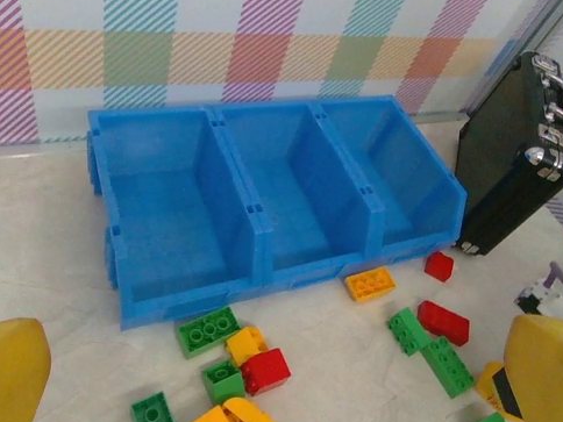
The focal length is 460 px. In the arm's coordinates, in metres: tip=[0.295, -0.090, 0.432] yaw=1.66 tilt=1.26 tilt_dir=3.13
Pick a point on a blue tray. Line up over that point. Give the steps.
Blue tray: at (246, 201)
Where the gripper would land: below the picture
Offset right in the picture: about 0.051 m
Offset up in the picture: about 0.294 m
Picture right, in the arm's axes = (cos(yaw), sin(yaw)) = (cos(1.66), sin(1.66)) = (-0.089, 0.996)
Picture up, in the arm's axes = (-sin(yaw), cos(yaw)) = (-0.996, -0.089)
Move = offset right * picture right + offset up * picture up = 0.051 * (-0.089, 0.996) + 0.294 * (-0.996, -0.089) = (-0.297, 0.025) m
Goal = tip + move = (0.295, -0.090) + (-0.297, 0.025) = (-0.002, -0.065) m
Distance to move = sqrt((-0.297)^2 + 0.025^2) = 0.298 m
Already lined up (within 0.02 m)? 0.298 >= 0.02, so no
